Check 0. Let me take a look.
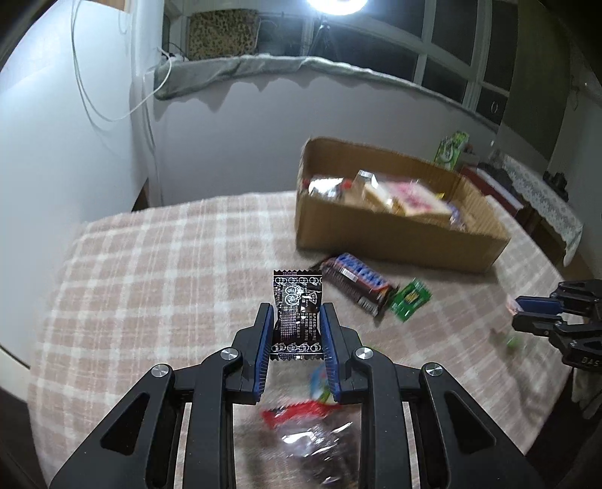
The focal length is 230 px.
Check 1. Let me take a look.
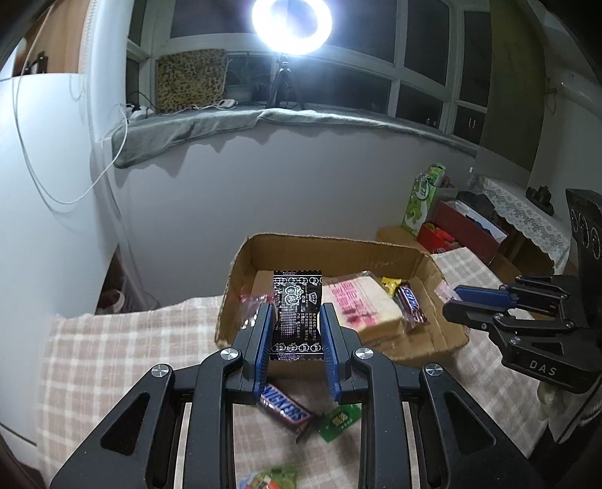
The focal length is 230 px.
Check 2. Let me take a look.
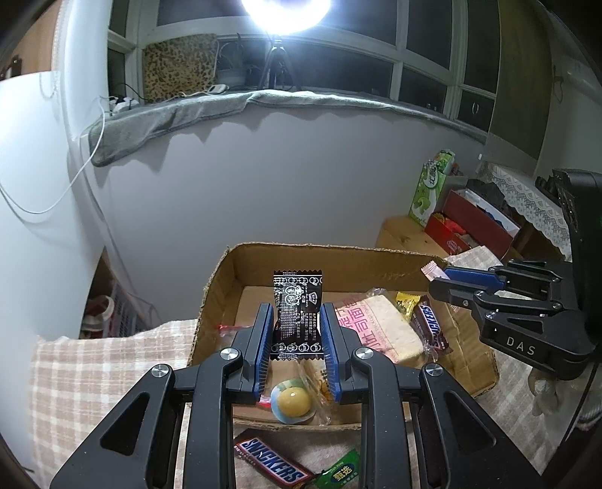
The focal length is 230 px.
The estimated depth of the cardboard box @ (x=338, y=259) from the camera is 9.7 inches.
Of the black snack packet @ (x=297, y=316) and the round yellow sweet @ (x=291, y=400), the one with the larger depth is the round yellow sweet.
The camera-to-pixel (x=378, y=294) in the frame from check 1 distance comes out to 10.2 inches.
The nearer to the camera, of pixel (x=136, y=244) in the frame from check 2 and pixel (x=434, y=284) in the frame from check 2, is pixel (x=434, y=284) in the frame from check 2.
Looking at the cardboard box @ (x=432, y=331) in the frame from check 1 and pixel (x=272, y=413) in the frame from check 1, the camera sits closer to pixel (x=272, y=413) in the frame from check 1.
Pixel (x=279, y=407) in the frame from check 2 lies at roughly 5.9 inches from the camera.
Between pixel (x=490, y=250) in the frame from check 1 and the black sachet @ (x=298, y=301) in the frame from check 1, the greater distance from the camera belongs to pixel (x=490, y=250) in the frame from check 1.
